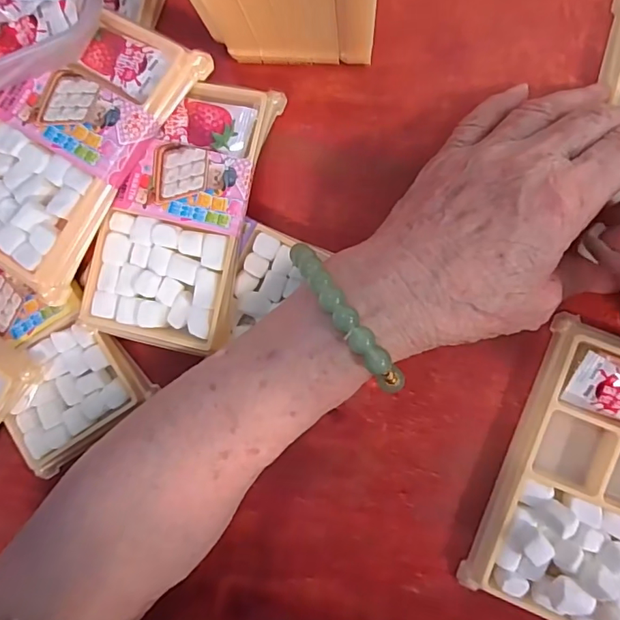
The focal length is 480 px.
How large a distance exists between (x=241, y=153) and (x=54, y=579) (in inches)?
7.74

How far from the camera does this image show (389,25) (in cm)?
23.9

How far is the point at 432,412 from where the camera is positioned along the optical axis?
0.822 ft

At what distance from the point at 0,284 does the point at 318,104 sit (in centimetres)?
19.3

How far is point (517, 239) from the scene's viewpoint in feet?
0.589

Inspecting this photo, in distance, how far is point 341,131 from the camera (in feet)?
0.796

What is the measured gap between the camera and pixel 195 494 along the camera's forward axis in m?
0.198

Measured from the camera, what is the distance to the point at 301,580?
0.264m

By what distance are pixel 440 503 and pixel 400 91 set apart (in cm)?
20.9

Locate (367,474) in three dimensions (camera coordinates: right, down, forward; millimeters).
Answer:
(29, 81, 256)

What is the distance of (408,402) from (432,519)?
5.8 centimetres

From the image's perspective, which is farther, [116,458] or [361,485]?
[361,485]

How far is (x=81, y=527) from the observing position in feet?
0.684

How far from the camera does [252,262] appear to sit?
243 mm

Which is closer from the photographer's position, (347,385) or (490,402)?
(347,385)

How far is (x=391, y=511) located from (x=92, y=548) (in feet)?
0.451

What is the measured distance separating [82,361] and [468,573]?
218mm

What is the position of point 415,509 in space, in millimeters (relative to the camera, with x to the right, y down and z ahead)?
(52, 97, 254)

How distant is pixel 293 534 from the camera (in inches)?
10.32

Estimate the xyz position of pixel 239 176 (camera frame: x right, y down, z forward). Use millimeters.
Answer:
(-33, -64, 224)
